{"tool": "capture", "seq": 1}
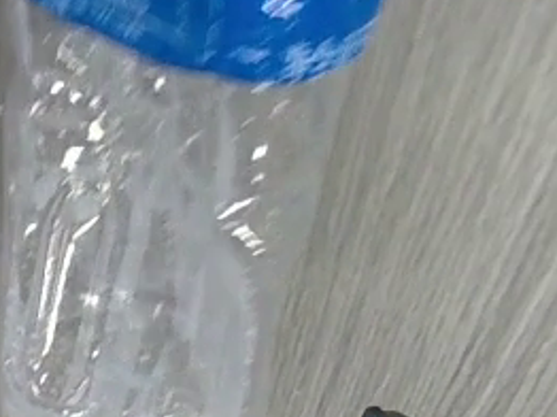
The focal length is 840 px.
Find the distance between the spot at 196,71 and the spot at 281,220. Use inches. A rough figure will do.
4 inches
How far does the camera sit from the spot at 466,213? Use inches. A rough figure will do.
8 inches
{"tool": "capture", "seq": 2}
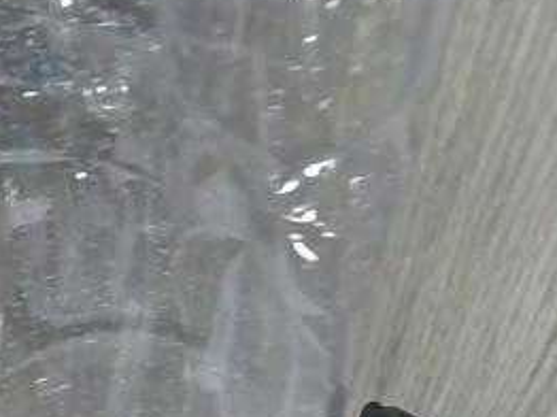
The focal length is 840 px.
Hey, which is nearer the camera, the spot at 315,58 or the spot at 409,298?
the spot at 315,58
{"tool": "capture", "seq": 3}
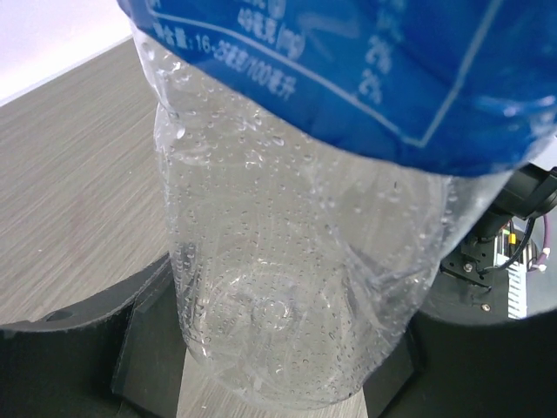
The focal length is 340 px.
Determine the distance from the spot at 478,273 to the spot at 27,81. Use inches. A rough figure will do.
31 inches
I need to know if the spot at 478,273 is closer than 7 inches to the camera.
no
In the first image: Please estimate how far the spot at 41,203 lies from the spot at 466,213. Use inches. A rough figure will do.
4 inches
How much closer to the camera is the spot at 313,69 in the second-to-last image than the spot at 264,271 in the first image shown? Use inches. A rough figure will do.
3 inches
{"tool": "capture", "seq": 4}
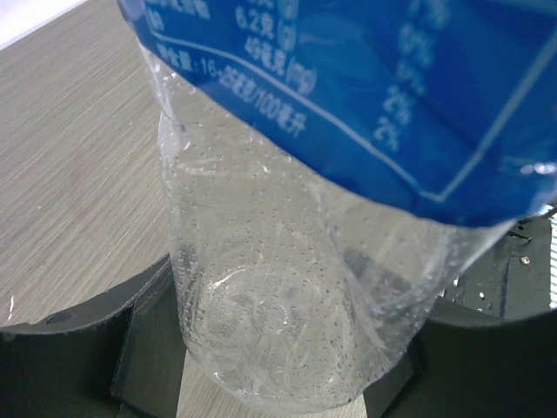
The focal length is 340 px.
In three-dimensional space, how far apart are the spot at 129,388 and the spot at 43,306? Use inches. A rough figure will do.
12 inches
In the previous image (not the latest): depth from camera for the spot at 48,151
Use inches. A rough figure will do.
20 inches
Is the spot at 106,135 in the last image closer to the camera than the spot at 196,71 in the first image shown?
no
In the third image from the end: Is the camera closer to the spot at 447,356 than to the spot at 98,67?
no
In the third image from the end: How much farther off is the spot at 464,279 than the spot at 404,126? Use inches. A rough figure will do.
1 inch
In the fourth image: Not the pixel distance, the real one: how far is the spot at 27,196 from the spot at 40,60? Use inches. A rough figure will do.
10 inches
